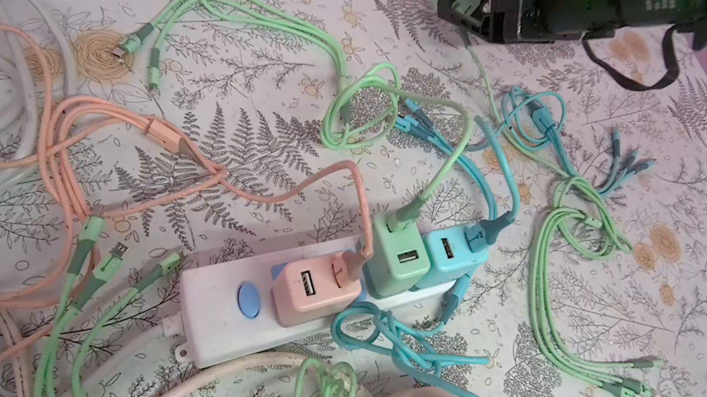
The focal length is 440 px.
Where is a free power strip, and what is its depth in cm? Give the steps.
Position in the image: (228, 334)
Opposite edges: (258, 255), (276, 345)
Size in the image = sqrt((276 - 258)^2 + (345 - 255)^2) = 92 px
True size ≈ 5.3 cm
Distance from the camera = focal length * true size / size in the image = 440 * 5.3 / 92 = 25.3 cm
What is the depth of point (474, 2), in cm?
40.4
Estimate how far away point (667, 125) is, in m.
0.525
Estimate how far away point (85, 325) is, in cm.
25.6
